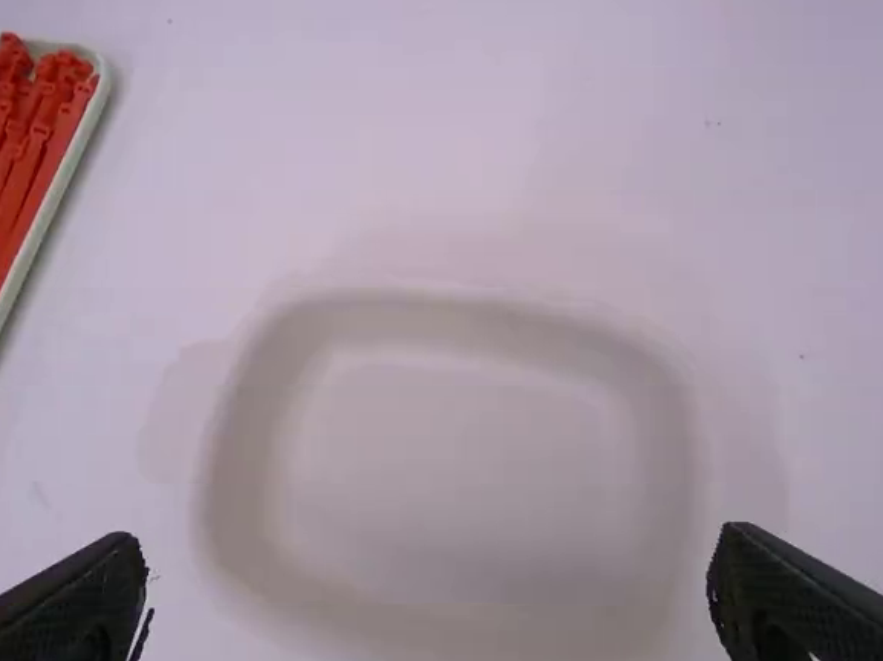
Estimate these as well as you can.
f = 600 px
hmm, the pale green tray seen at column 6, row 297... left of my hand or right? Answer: left
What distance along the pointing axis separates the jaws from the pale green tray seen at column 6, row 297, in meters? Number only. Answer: 0.21
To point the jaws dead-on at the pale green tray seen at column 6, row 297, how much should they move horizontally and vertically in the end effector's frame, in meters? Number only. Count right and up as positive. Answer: -0.22, -0.04
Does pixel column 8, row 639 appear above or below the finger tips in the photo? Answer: below
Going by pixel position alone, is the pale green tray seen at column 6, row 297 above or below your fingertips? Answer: above
